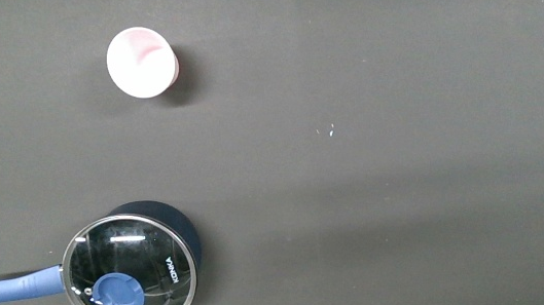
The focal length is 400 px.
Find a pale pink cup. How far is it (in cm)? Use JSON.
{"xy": [140, 61], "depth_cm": 50.8}
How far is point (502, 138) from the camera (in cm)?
56.1
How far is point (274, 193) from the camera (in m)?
0.57
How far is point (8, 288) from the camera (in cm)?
53.8
